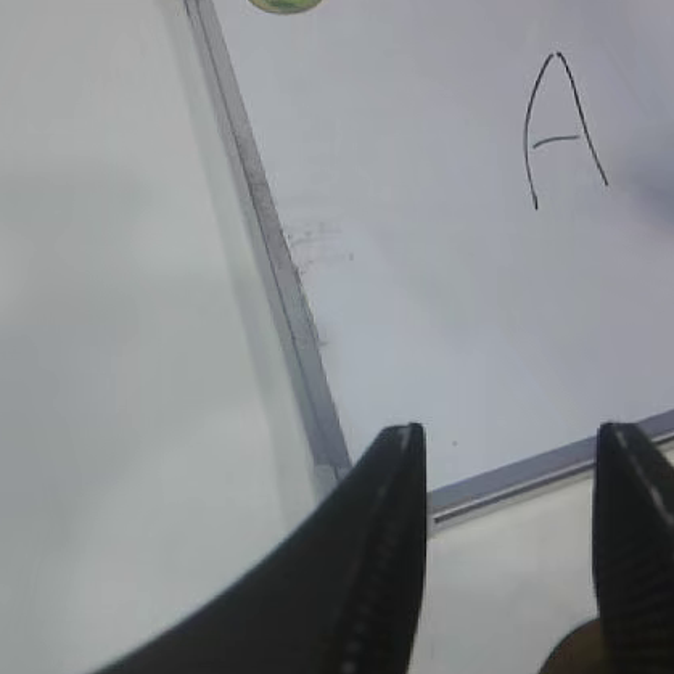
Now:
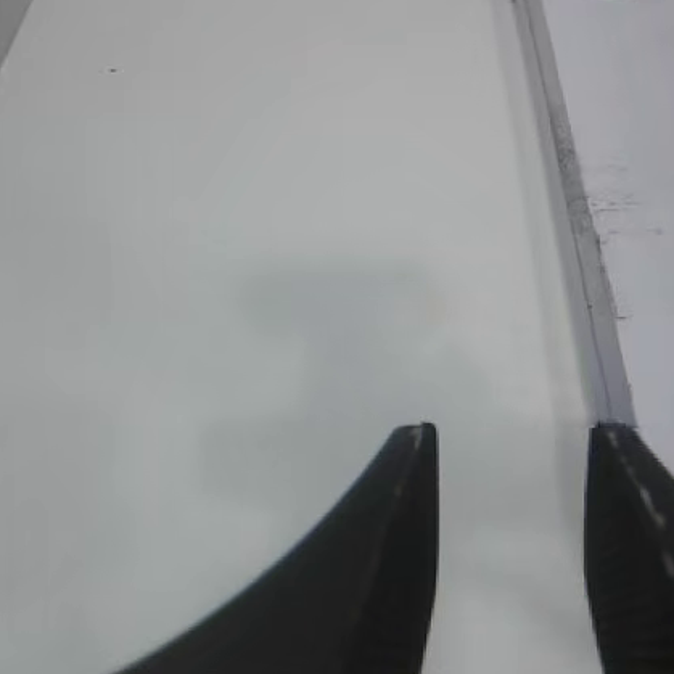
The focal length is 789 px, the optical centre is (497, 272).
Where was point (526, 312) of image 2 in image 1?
[236, 350]
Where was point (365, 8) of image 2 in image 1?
[26, 30]
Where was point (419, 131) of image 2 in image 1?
[104, 171]
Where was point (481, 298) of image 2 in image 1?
[191, 342]
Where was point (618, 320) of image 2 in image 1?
[321, 347]
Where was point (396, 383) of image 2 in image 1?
[114, 441]
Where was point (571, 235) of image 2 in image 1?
[272, 269]
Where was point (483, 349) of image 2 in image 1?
[198, 393]
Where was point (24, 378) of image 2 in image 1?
out of view
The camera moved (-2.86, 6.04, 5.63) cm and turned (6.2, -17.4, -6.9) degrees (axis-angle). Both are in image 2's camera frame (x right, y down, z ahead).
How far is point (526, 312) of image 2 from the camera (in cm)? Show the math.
Match in image 1: (236, 350)
Lens distortion: small
With the camera's turn undone = (236, 350) rotated by (-6.2, 17.4, 6.9) degrees = (470, 415)
Parallax in y = 415 - 312 = 103 px
Pixels from centre = 415 - 272 = 143 px
Depth = (focal length × move down - pixels from centre × move ahead) / parallax = (789 × 6.04 - 143 × 5.63) / 103 = (4765.56 - 805.09) / 103 = 3960.47 / 103 = 38.5 cm
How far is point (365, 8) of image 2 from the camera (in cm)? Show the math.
Match in image 1: (26, 30)
Lens distortion: small
With the camera's turn undone = (26, 30) rotated by (-6.2, 17.4, 6.9) degrees = (338, 109)
Parallax in y = 109 - 8 = 101 px
Pixels from centre = 109 - 272 = -163 px
Depth = (focal length × move down - pixels from centre × move ahead) / parallax = (789 × 6.04 - (-163) × 5.63) / 101 = (4765.56 - (-917.69)) / 101 = 5683.25 / 101 = 56.3 cm
